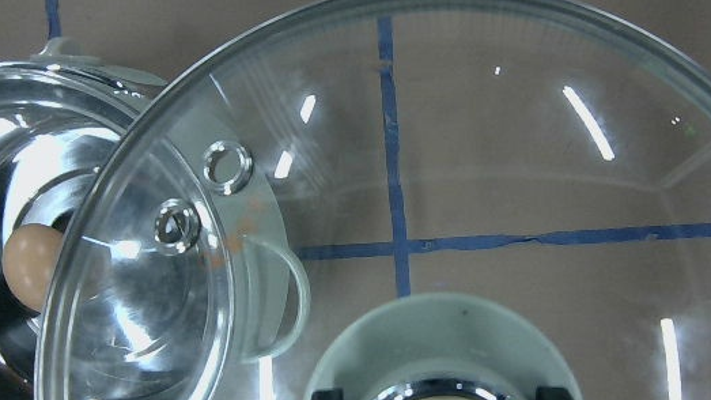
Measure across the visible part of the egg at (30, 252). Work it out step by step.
True size ≈ 4.6 cm
Edges: (17, 297), (38, 225)
Size in pixels = sqrt((38 - 17)^2 + (297 - 225)^2) = 75 px
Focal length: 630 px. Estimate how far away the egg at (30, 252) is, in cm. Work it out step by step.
Depth = focal length * true size / size in pixels = 630 * 4.6 / 75 = 38.6 cm
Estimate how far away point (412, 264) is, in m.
0.453
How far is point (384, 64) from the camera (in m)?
0.432
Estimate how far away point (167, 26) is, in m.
0.457
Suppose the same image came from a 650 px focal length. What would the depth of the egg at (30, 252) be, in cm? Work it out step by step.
Depth = focal length * true size / size in pixels = 650 * 4.6 / 75 = 39.9 cm
